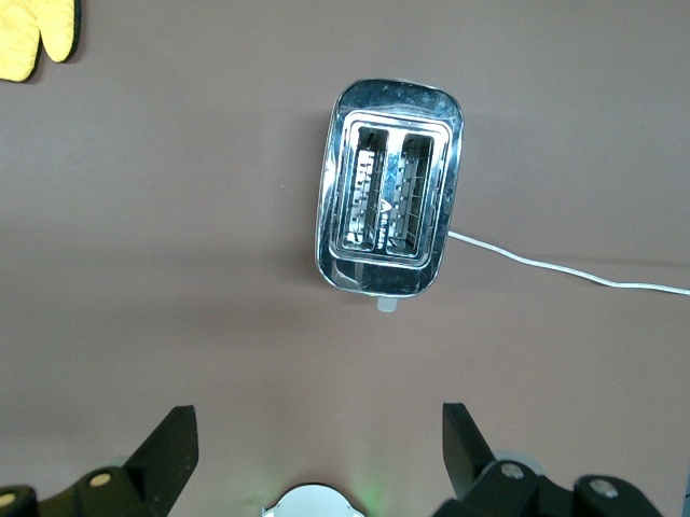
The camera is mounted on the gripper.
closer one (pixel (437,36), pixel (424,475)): pixel (437,36)
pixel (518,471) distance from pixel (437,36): 648 millimeters
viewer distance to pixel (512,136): 642 millimeters
